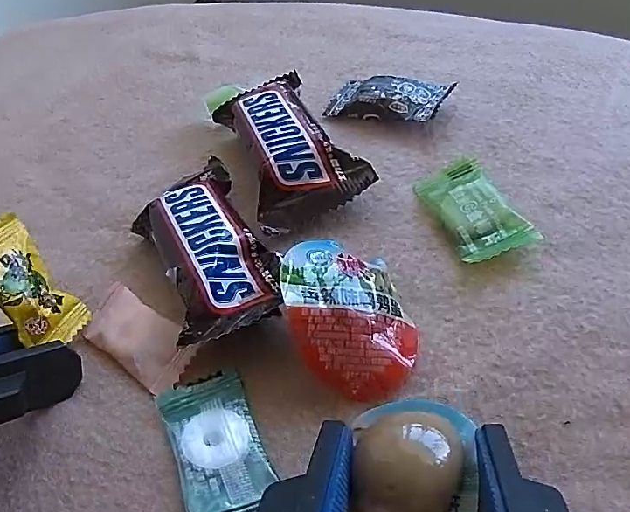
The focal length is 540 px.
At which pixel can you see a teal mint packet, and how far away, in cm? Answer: (216, 451), 12.8 centimetres
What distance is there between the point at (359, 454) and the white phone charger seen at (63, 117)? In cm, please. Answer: I'd need a view that shows the white phone charger, and this one doesn't.
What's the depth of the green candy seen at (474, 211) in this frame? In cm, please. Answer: 16.3 centimetres
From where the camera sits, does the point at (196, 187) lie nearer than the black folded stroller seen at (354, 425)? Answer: No black folded stroller in view, so I can't say.
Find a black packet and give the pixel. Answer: (391, 97)
